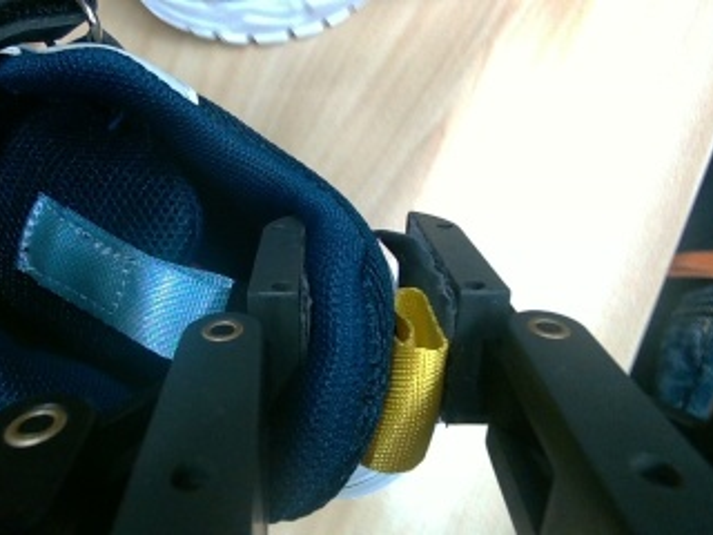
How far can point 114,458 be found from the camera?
6.2 cm

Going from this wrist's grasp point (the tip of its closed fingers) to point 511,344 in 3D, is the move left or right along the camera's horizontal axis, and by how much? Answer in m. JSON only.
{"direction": "right", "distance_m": 0.027}

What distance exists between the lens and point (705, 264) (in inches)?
11.67

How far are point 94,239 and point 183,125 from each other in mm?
31

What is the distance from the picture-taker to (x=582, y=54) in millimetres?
245

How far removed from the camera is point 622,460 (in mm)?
54

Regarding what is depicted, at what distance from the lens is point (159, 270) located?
0.327 feet

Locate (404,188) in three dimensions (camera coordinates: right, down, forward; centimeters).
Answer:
(2.1, -3.6, 22.1)

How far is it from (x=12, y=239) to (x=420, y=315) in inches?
3.45

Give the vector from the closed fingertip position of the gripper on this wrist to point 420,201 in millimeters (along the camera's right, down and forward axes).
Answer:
(31, -25, 113)

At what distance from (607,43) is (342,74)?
13.5 cm

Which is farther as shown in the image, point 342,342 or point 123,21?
point 123,21

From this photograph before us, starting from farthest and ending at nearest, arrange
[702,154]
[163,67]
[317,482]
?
[702,154]
[163,67]
[317,482]

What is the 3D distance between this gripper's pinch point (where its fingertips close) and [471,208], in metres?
0.129

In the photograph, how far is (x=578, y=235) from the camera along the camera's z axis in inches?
8.94

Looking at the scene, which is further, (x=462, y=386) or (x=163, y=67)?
(x=163, y=67)

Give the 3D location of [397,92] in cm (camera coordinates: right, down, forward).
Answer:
(1.9, -8.2, 22.9)

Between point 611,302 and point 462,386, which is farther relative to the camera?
point 611,302

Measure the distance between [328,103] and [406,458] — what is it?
0.177m

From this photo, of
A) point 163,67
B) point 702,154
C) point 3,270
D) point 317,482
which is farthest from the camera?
point 702,154

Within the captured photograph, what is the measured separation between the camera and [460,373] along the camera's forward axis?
0.285 ft

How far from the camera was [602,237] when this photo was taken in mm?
228

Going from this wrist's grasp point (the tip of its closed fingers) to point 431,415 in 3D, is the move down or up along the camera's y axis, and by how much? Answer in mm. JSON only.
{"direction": "down", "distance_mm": 31}

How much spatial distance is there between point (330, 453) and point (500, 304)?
37 millimetres

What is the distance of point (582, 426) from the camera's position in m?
0.058

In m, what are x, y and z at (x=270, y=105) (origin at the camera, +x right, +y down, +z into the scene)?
(-0.040, -0.074, 0.221)
